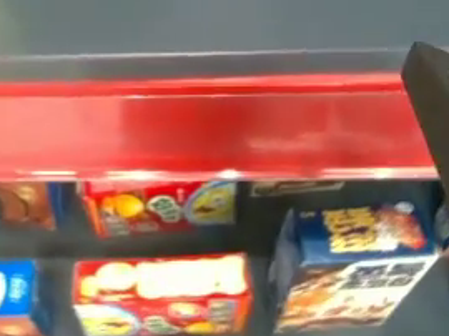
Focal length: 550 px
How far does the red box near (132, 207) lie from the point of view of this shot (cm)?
51.9
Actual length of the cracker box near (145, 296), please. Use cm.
14.4
